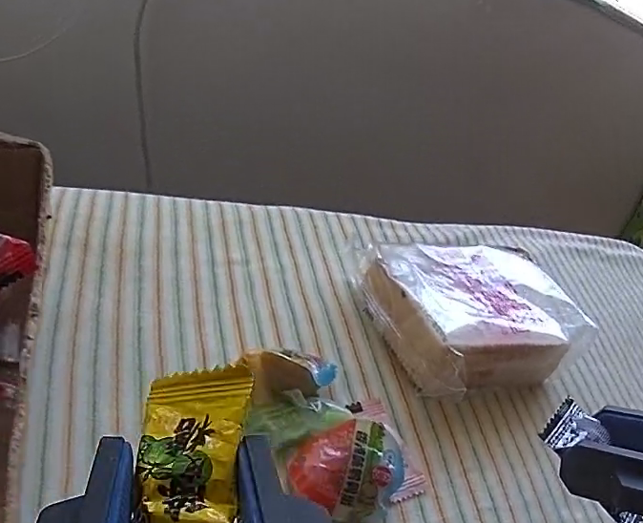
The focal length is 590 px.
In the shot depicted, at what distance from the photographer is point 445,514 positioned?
0.23 m

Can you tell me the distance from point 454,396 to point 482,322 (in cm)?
3.7

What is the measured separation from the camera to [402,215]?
83.1 cm

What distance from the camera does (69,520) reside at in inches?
3.27

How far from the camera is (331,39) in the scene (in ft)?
2.12

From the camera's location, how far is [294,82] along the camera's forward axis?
66.6cm

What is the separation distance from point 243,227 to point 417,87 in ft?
1.51

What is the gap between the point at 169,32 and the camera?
1.932ft

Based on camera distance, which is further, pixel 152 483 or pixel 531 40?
pixel 531 40

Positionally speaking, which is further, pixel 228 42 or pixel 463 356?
pixel 228 42

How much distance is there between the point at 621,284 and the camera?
1.417 ft

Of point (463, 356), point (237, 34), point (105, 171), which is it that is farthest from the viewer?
point (105, 171)

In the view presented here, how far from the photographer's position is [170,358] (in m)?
0.24

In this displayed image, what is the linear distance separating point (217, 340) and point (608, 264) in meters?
0.34

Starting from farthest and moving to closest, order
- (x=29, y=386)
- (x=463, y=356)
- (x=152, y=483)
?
(x=463, y=356) > (x=29, y=386) > (x=152, y=483)

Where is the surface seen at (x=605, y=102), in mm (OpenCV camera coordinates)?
(452, -245, 817)

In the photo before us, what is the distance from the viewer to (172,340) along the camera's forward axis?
0.25 meters

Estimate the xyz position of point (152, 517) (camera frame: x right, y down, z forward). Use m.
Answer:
(-0.031, 0.050, 0.103)

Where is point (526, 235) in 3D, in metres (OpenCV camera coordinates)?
(0.162, -0.022, 0.442)

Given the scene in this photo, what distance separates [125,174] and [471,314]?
1.710ft

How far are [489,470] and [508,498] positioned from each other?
0.053 feet

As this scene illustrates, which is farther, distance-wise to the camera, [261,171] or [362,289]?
[261,171]

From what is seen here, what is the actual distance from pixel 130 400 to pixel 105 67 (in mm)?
485
